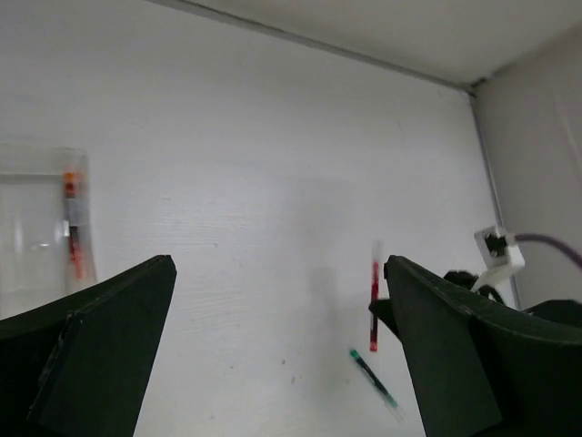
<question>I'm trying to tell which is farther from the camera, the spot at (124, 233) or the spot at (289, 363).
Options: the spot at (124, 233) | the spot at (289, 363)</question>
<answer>the spot at (289, 363)</answer>
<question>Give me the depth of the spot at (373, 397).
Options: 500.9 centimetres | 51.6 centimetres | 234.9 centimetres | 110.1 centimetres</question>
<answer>51.6 centimetres</answer>
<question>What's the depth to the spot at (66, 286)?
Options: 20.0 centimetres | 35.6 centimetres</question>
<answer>35.6 centimetres</answer>
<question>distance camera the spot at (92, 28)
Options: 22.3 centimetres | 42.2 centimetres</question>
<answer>42.2 centimetres</answer>
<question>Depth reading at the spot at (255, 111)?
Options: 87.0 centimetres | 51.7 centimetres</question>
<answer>51.7 centimetres</answer>
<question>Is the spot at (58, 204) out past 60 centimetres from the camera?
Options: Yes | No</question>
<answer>No</answer>
